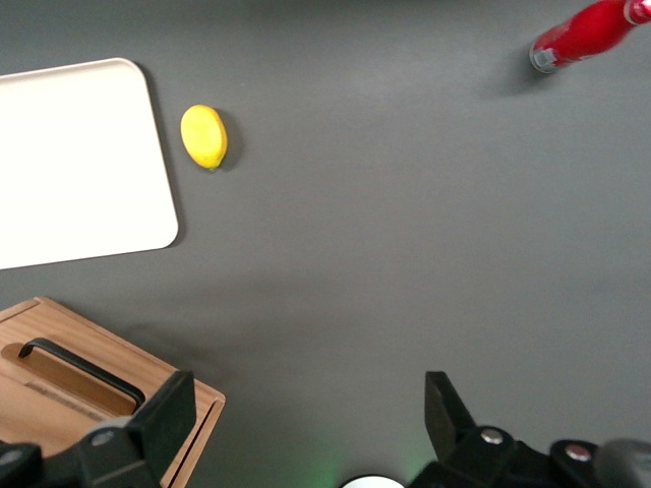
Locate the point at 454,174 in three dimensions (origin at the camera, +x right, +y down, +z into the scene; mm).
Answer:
(178, -101, 564)

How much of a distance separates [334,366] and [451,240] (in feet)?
0.90

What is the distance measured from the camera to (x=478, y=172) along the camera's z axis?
563mm

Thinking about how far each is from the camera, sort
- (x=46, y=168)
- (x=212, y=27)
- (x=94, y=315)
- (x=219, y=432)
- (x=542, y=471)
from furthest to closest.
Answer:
(x=219, y=432) > (x=94, y=315) > (x=46, y=168) > (x=212, y=27) > (x=542, y=471)

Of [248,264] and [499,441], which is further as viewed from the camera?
[248,264]

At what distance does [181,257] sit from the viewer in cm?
60.1

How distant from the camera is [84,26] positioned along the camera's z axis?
528 mm

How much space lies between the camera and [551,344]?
0.62 m

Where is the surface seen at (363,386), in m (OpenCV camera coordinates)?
(0.055, 0.236, 0.646)

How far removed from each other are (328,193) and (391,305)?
20.0 centimetres

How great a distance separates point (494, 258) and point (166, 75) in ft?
1.78

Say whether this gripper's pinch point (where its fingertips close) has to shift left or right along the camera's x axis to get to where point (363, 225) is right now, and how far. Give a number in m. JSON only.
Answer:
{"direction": "right", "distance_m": 0.059}

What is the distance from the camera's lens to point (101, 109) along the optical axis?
1.806ft

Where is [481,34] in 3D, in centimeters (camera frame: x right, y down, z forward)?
(20.3, -28.3, 52.2)

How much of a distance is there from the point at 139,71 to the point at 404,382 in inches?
24.19

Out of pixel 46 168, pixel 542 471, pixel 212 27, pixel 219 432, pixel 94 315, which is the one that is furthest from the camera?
pixel 219 432

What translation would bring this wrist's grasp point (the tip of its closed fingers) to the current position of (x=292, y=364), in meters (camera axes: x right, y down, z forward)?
(-0.052, 0.143, 0.484)

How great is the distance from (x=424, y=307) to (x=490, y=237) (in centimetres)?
14.6

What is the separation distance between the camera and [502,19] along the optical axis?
517mm

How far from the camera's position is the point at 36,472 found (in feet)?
0.30

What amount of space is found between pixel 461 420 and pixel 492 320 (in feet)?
1.83

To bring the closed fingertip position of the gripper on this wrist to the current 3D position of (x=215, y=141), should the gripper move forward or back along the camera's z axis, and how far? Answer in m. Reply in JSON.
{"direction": "forward", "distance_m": 0.367}

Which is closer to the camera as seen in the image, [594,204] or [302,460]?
[594,204]

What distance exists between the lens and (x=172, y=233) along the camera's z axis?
58.7 cm

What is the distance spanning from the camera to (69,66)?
1.757 ft

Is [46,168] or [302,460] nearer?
[46,168]

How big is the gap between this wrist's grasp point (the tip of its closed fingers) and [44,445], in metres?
0.43
